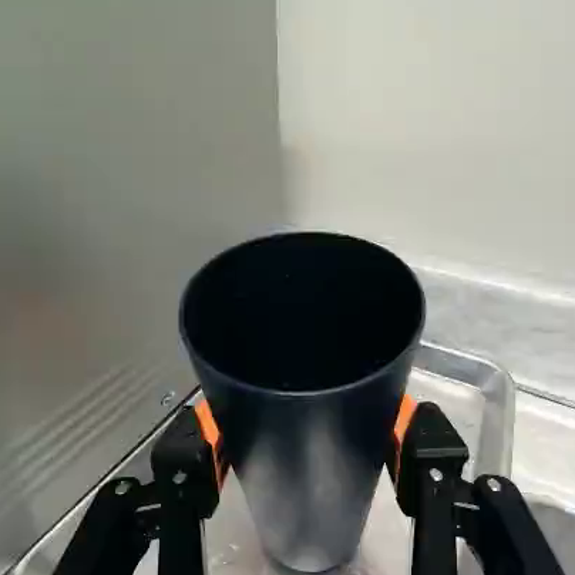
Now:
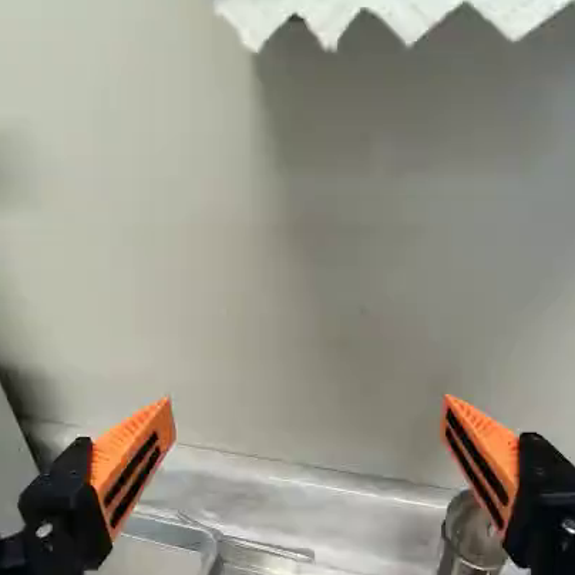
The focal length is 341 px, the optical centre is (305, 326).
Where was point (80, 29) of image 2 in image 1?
out of view
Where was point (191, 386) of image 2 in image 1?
[520, 161]
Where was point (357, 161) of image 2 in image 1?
out of view
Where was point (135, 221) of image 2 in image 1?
out of view
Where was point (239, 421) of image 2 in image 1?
out of view
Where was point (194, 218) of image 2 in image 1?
out of view
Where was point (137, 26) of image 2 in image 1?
out of view
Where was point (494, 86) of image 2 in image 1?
out of view
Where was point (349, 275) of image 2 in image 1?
out of view
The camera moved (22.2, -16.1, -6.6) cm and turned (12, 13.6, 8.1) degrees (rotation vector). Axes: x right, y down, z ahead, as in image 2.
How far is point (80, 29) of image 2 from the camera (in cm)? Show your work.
In image 1: out of view, so can't triangulate
Estimated depth ≈ 27.3 cm
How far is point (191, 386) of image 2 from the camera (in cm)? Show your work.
In image 1: (520, 161)
Lens distortion: small
With the camera's turn undone = (520, 161) rotated by (-12, -13.6, -8.1) degrees = (393, 235)
Shift in x = 393 - 191 = 202 px
Pixels from centre = 393 - 305 = 88 px
Depth = (focal length · move right - pixels from centre · move ahead) / shift = (341 · 22.2 - 88 · (-6.6)) / 202 = (7570.2 - (-580.8)) / 202 = 8151 / 202 = 40.4 cm
